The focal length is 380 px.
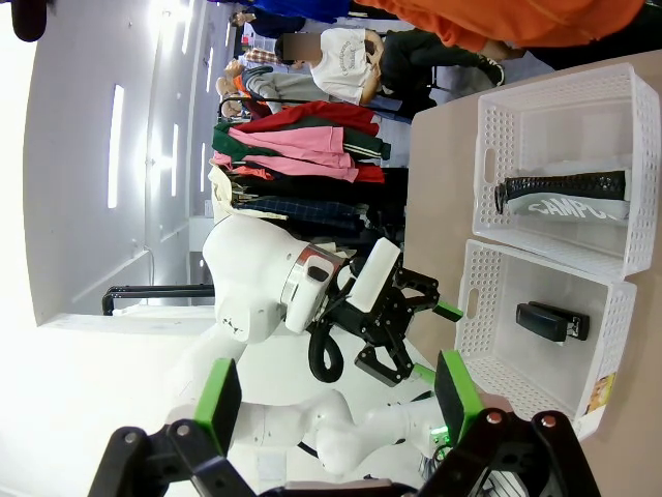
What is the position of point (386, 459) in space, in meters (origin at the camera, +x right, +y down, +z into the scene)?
(0.217, 0.861, 1.423)

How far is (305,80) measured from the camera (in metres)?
3.092

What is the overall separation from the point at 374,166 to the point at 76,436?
7.741 ft

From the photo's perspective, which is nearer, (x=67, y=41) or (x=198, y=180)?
(x=67, y=41)

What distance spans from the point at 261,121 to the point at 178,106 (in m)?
3.649

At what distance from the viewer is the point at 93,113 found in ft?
7.729

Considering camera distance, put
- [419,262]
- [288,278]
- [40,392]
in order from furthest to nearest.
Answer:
[40,392] > [419,262] > [288,278]

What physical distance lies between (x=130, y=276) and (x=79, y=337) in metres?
1.737

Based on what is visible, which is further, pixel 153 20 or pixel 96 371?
pixel 153 20

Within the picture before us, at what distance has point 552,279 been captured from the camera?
459 millimetres

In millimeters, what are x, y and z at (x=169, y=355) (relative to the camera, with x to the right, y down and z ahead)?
(-840, 505, 1729)

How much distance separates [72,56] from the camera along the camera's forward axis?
6.108 ft

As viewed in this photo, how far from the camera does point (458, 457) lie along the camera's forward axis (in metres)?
0.076

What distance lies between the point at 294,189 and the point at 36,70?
5.689ft

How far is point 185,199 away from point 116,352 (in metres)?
4.076

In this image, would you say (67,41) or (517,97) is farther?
(67,41)

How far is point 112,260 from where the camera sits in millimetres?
2877

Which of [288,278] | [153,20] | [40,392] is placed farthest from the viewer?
[153,20]

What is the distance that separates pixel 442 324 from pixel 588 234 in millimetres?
444

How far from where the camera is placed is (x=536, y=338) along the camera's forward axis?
19.20 inches

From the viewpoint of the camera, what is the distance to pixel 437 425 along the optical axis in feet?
3.000

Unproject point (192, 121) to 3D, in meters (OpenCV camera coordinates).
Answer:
(-2.227, -2.096, 5.338)

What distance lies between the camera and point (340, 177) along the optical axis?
72.11 inches
